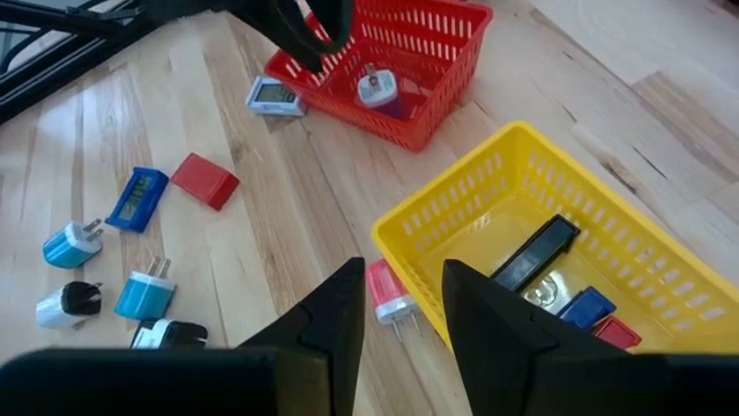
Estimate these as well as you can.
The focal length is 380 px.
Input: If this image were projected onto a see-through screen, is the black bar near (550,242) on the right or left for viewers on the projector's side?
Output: right
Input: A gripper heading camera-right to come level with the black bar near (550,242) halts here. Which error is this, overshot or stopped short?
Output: stopped short
